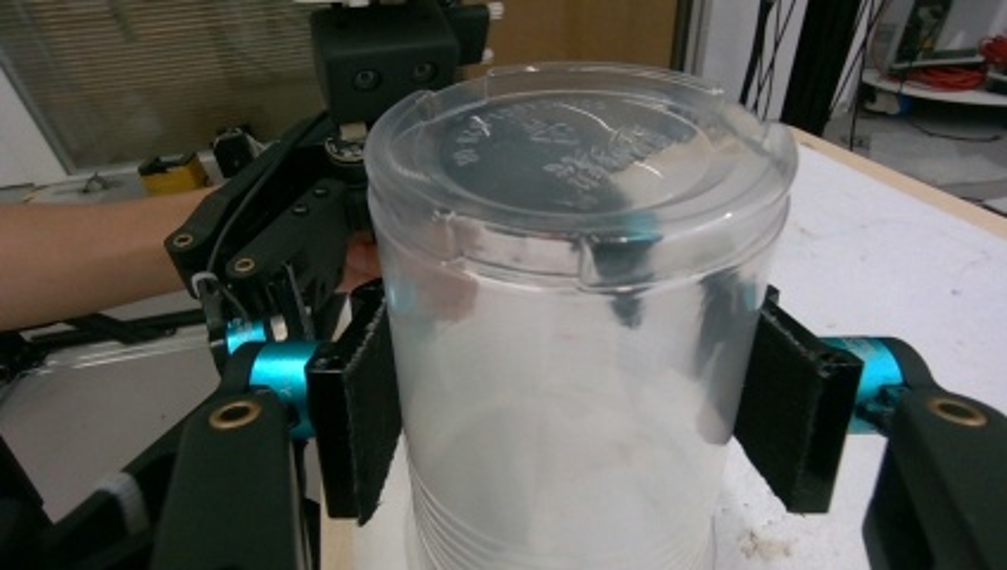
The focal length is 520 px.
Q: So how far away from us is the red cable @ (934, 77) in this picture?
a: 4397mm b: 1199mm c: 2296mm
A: c
